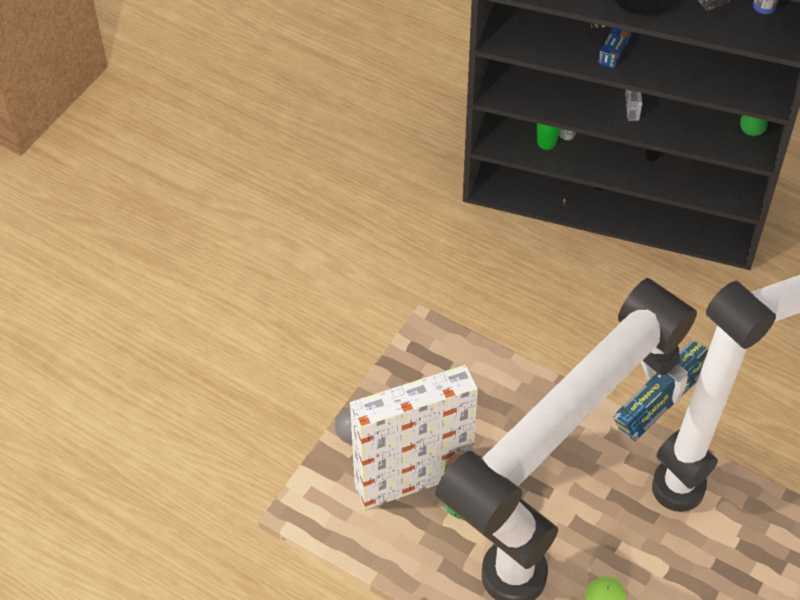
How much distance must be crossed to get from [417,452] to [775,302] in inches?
25.97

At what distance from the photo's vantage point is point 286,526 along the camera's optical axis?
108.93 inches

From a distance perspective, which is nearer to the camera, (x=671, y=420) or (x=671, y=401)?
(x=671, y=401)

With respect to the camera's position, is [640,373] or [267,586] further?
[640,373]

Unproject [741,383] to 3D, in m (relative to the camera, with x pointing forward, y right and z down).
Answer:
(3.970, 0.849, 0.208)

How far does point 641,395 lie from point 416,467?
407mm

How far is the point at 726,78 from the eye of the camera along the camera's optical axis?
3.768 meters

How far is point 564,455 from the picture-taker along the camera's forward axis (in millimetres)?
2845

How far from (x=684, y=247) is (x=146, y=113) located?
5.047 ft

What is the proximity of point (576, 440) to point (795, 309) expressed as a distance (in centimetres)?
57.3

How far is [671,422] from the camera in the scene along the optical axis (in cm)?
390.6

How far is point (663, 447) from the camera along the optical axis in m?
2.702

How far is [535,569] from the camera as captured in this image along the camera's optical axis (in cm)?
268.0

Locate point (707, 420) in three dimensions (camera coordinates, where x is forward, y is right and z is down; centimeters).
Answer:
(257.3, 49.6, 19.4)

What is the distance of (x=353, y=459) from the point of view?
273.2 cm

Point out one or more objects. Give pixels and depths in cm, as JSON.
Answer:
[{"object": "box", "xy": [411, 434], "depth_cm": 263.2}]

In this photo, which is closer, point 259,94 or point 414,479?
point 414,479

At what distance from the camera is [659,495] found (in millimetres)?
2769
